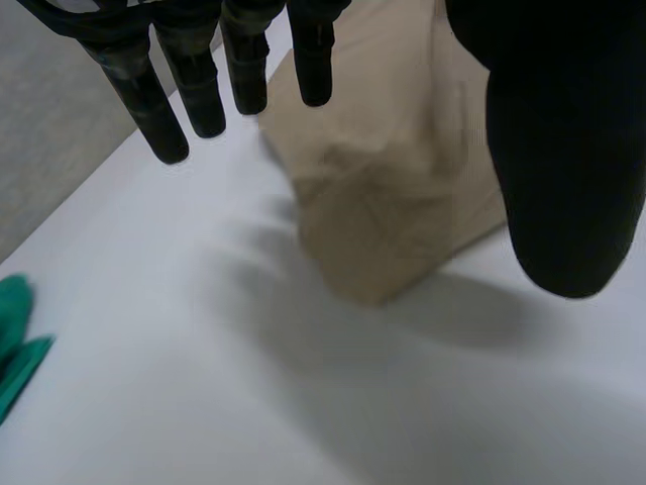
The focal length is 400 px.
the spot at pixel [335, 314] further than 13 centimeters from cam
True or false?
True.
Range to the spot at pixel [624, 376]? Report lengths in cm. Roughly is fine.
12 centimeters.
is the spot at pixel [386, 307] more distant from the lens than the spot at pixel [252, 271]
True or false?
False.
What is the depth value of the spot at pixel [285, 416]? Report lengths in cm. Roughly is fine.
15 centimeters.
Is the spot at pixel [401, 348] less than 7.5 centimeters from the camera? True or false?
False.
the spot at pixel [410, 276] further than 37 centimeters from cam
True or false?
False.
What's the straight distance from the spot at pixel [624, 376] over to the spot at pixel [335, 314]? Report lengths in cm. Roughly is fine.
10 centimeters.
Using depth, how far is the spot at pixel [410, 276] from the spot at pixel [252, 271]? Report lengths in cm. Roughly is fine.
9 centimeters.
